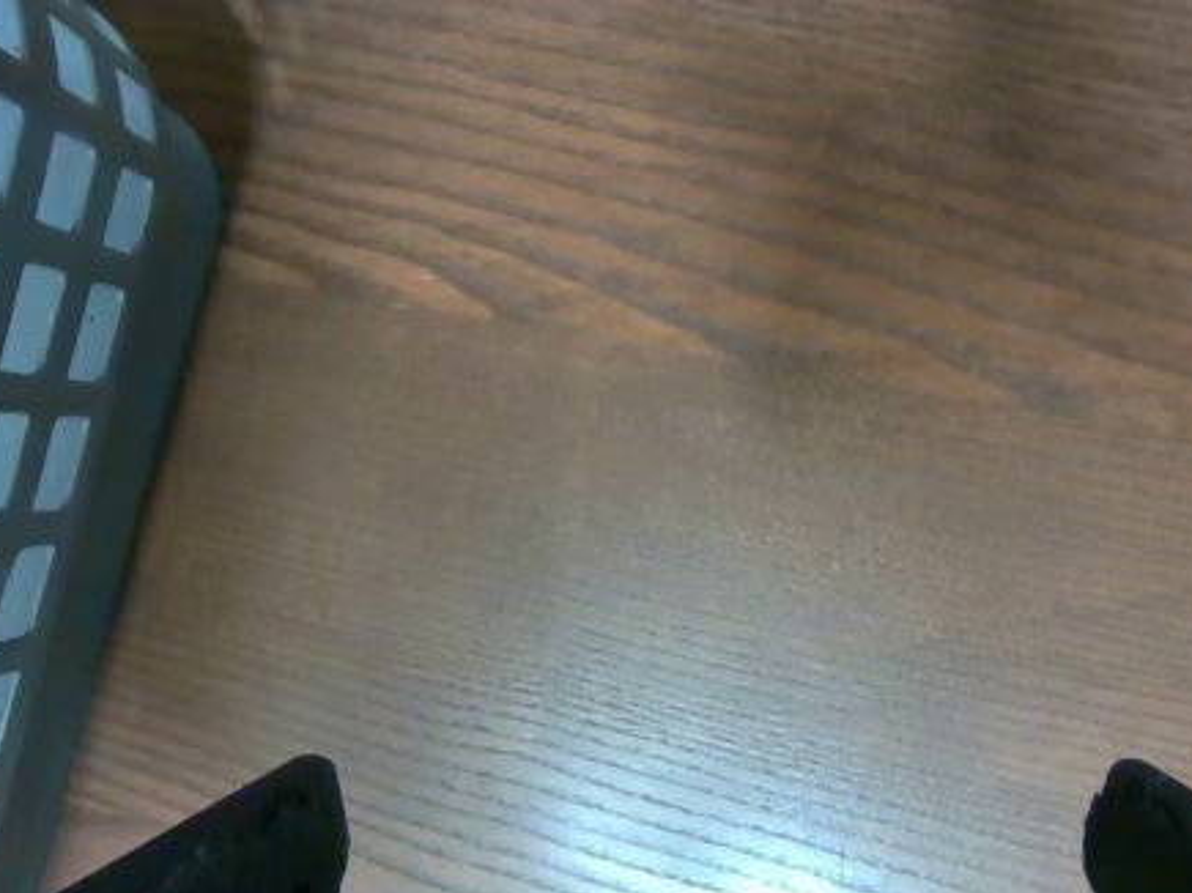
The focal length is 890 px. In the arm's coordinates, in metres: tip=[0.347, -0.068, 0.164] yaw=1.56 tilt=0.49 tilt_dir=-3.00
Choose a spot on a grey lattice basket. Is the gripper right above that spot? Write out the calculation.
Grey lattice basket: pixel (20, 173)
Going straight down, the gripper lands at: (754, 623)
Offset right in the image ≈ -0.163 m
Offset up in the image ≈ 0.107 m
Image right, in the arm's axes = (cos(yaw), sin(yaw)) = (cos(1.56), sin(1.56)) = (0.011, 1.000)
Image up, in the arm's axes = (-sin(yaw), cos(yaw)) = (-1.000, 0.011)
Move = offset right × image right + offset up × image up = -0.163 × (0.011, 1.000) + 0.107 × (-1.000, 0.011) = (-0.109, -0.162) m
Goal = tip + move = (0.347, -0.068) + (-0.109, -0.162) = (0.238, -0.230) m
Distance to move = √((-0.109)² + (-0.162)²) = 0.195 m
Lined up (within 0.02 m)? 0.195 ≥ 0.02, so no
